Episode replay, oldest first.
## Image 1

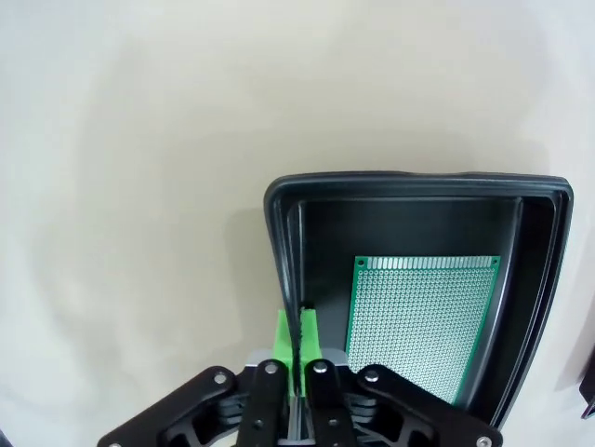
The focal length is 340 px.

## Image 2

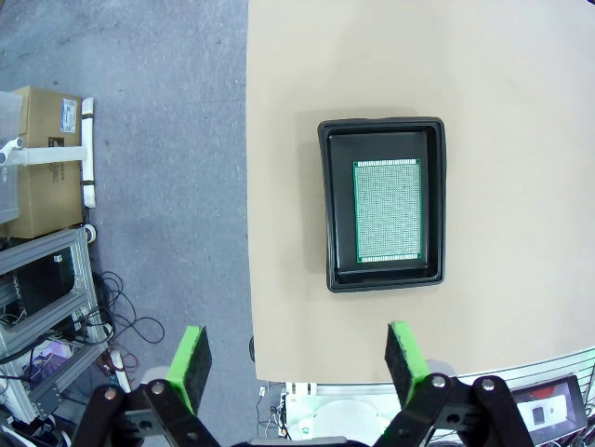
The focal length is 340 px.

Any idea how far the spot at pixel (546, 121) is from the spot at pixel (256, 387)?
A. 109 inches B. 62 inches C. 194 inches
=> B. 62 inches
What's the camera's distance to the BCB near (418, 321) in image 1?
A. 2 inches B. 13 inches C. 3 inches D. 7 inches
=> D. 7 inches
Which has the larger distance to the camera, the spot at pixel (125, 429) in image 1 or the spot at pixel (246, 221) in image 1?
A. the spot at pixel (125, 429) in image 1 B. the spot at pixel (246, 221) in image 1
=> B. the spot at pixel (246, 221) in image 1
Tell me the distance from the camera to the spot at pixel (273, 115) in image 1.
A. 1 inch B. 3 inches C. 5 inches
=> C. 5 inches
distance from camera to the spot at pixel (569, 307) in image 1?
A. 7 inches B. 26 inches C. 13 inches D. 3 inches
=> A. 7 inches
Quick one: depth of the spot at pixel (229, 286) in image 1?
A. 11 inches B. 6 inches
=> B. 6 inches
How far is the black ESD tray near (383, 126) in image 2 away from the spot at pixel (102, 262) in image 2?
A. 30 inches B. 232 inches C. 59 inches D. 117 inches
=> C. 59 inches
